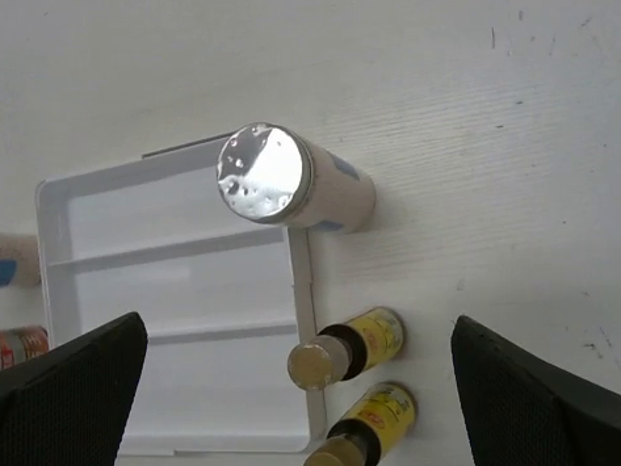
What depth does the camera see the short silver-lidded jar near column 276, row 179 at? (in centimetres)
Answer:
29.3
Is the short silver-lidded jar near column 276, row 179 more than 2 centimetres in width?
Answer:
yes
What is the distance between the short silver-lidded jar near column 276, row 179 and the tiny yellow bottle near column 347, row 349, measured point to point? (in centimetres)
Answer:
10.8
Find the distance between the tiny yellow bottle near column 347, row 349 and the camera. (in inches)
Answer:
12.0
